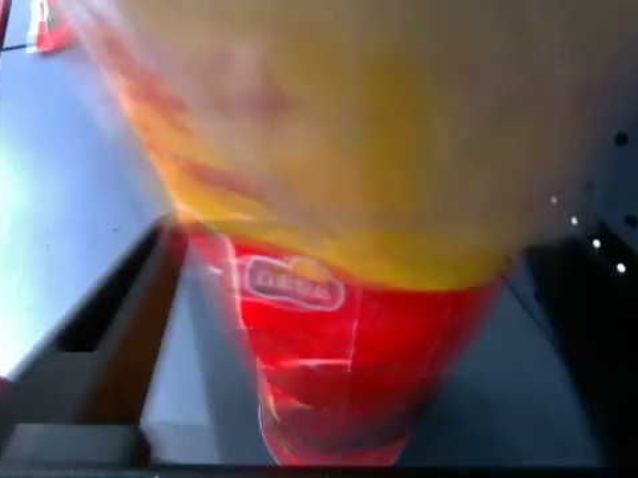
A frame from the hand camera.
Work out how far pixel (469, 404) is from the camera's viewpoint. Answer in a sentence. Along the camera's viewing axis, pixel (469, 404) is 20 cm out.
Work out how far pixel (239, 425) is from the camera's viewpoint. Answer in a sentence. Along the camera's viewing axis, pixel (239, 425) is 20 cm out.
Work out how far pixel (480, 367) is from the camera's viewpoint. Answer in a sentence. Along the camera's viewing axis, pixel (480, 367) is 21 cm out.
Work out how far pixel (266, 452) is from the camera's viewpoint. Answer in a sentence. Along the camera's viewing axis, pixel (266, 452) is 19 cm out.
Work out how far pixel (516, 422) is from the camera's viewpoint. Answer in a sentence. Along the camera's viewing axis, pixel (516, 422) is 20 cm out.
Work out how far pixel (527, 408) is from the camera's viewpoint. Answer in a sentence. Along the camera's viewing axis, pixel (527, 408) is 20 cm out.
